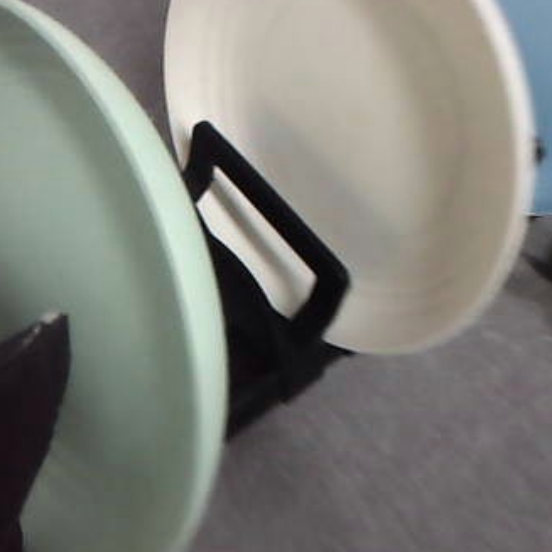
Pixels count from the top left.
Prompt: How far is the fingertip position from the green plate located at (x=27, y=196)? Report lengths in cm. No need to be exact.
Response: Approx. 18 cm

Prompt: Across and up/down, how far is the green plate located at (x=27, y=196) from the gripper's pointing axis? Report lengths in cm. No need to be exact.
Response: 11 cm to the left, then 3 cm down

